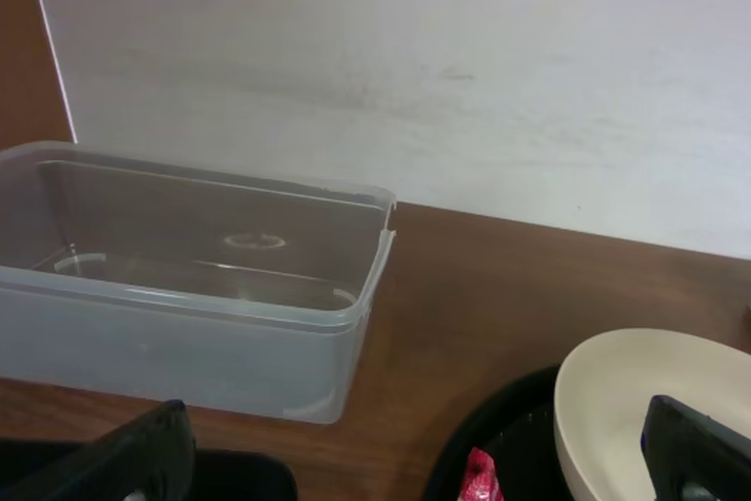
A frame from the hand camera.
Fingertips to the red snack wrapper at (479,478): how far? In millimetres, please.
Approx. 174 millimeters.
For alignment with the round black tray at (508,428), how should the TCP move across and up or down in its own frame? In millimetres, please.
58 millimeters right; 166 millimeters down.
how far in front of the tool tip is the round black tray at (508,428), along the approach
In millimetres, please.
Approx. 157 millimeters.
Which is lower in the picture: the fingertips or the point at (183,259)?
The fingertips.
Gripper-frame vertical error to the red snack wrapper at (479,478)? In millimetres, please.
140 millimeters down.
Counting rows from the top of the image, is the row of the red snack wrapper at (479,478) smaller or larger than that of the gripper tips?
Larger.
